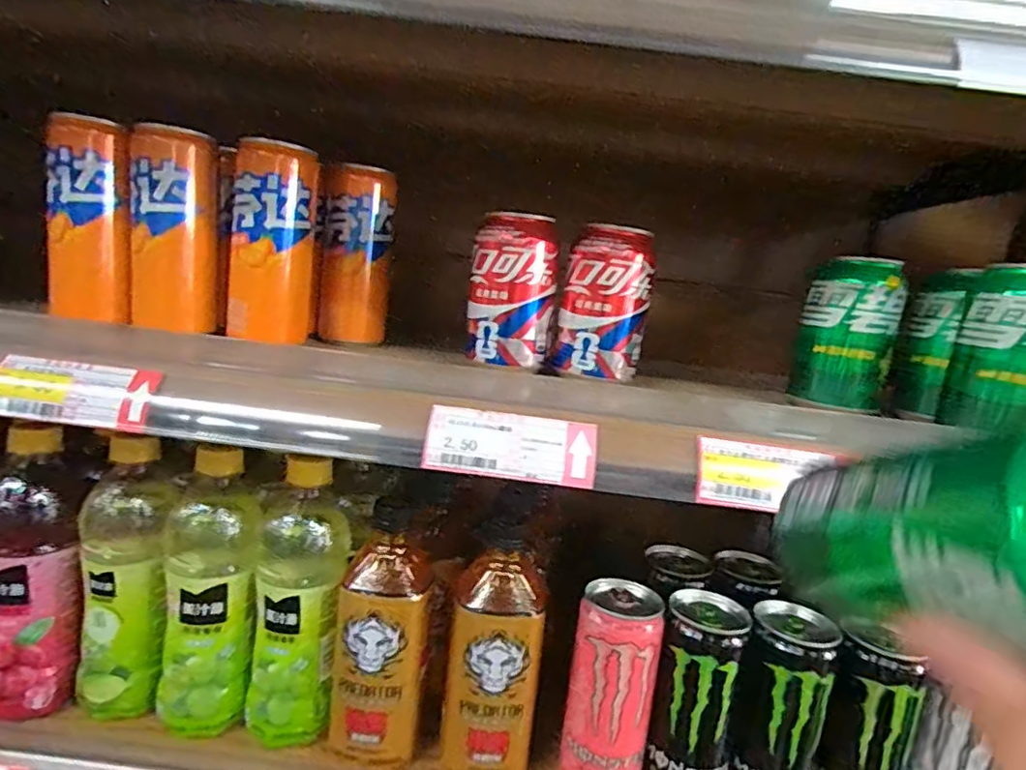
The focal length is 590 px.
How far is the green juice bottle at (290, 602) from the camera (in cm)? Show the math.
Edge pixels: (314, 457), (284, 747)
True size ≈ 21.1 cm
Size in pixels = √((314 − 284)² + (747 − 457)²) = 292 px
Distance = focal length × true size / size in pixels = 590 × 21.1 / 292 = 42.6 cm
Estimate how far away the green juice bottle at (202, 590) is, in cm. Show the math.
Edge pixels: (216, 444), (198, 737)
True size ≈ 21.1 cm
Size in pixels = √((216 − 198)² + (737 − 444)²) = 294 px
Distance = focal length × true size / size in pixels = 590 × 21.1 / 294 = 42.3 cm
